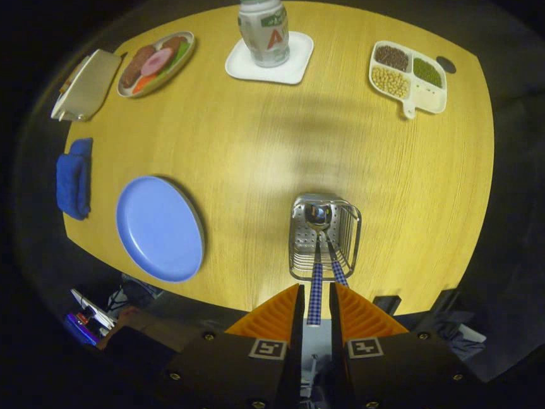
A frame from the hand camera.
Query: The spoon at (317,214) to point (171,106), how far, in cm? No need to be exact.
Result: 35
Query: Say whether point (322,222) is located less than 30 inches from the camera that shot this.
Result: Yes.
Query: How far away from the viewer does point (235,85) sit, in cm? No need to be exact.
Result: 29
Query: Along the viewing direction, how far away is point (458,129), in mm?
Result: 242
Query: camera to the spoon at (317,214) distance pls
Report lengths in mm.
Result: 305
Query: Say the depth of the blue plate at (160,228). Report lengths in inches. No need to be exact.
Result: 14
